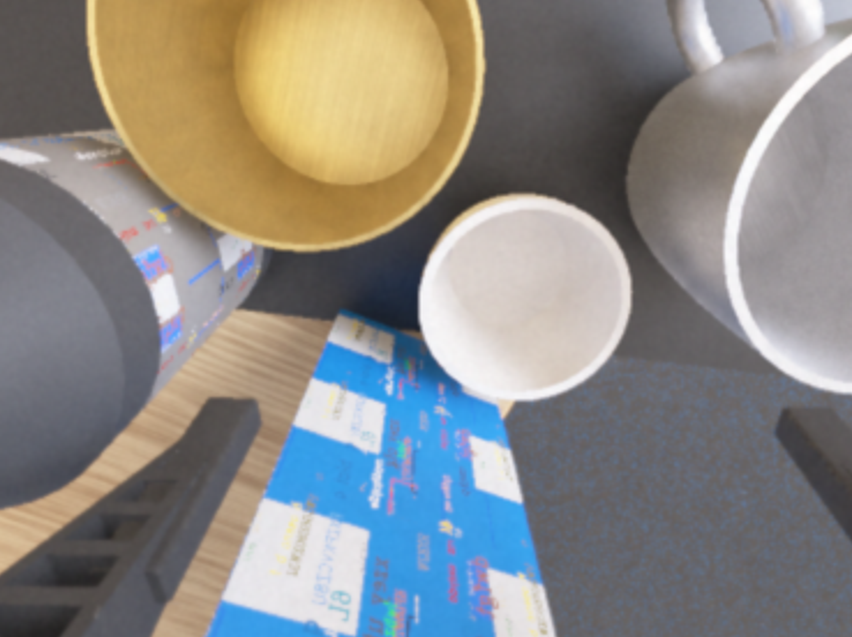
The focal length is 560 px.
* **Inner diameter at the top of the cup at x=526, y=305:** 5.9 centimeters
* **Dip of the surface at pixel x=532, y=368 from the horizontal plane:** 83°
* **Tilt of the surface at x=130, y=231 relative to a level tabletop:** 90°
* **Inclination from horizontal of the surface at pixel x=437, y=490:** 90°
